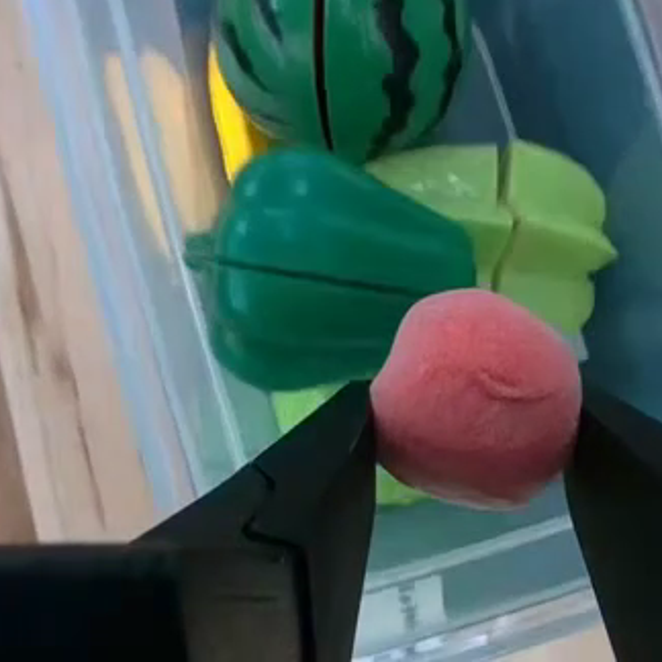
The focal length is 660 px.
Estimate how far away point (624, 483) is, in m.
0.08
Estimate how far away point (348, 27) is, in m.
0.14
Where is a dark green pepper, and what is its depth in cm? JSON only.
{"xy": [323, 268], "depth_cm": 12.1}
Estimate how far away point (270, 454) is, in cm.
7.6
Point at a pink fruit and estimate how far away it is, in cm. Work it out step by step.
Pixel: (475, 397)
Endpoints: (433, 495), (526, 309)
Span in the image = sqrt((526 - 433)^2 + (495 - 309)^2) = 208 px
True span: about 2.9 cm
Distance from the camera = focal length * true span / span in the image = 660 * 2.9 / 208 = 9.2 cm
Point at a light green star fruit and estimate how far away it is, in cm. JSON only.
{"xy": [528, 233], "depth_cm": 15.7}
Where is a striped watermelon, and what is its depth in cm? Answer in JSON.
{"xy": [340, 33], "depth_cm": 13.8}
